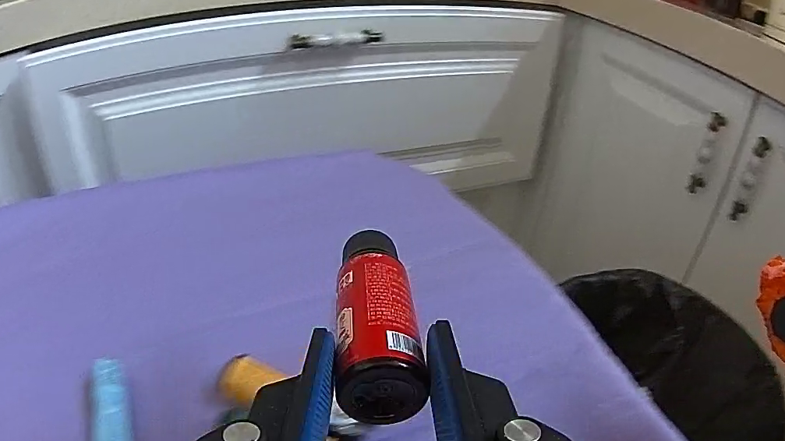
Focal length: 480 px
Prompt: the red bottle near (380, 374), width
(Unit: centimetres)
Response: Probably around 2 centimetres.

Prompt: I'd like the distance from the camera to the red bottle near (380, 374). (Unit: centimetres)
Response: Estimated at 11 centimetres.

